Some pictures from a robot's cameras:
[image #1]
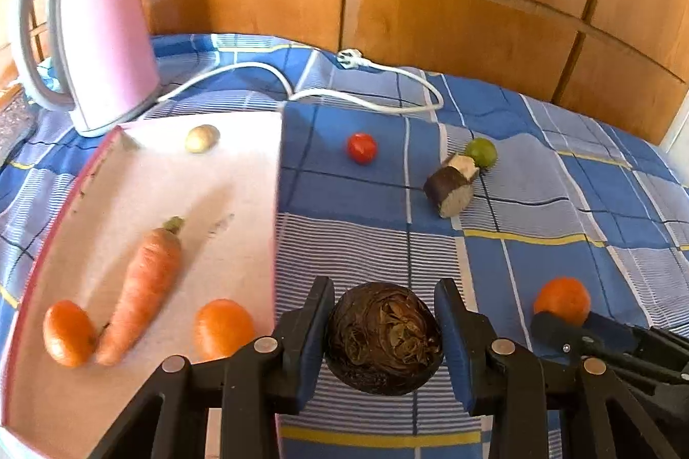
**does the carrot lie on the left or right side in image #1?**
left

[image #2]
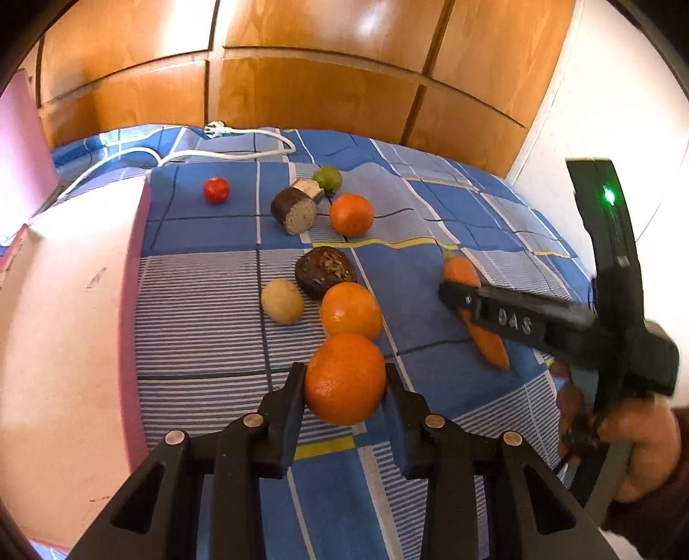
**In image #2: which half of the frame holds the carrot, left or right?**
right

